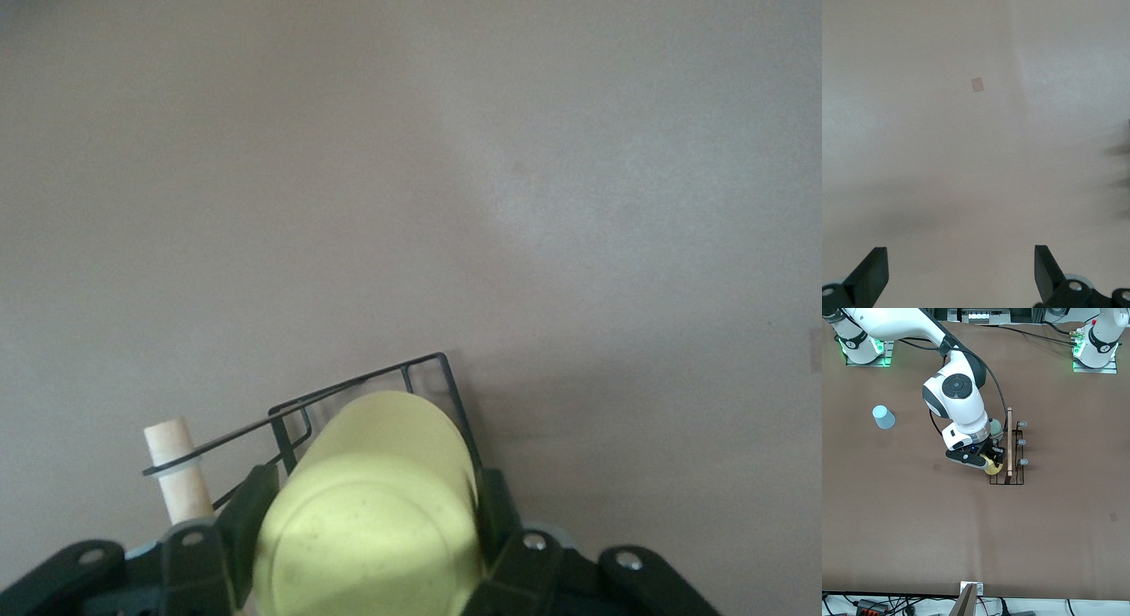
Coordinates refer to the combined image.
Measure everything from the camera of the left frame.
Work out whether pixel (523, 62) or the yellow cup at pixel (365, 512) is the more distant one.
pixel (523, 62)
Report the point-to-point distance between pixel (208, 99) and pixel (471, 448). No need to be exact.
31 centimeters
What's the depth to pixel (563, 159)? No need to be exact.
30 centimeters
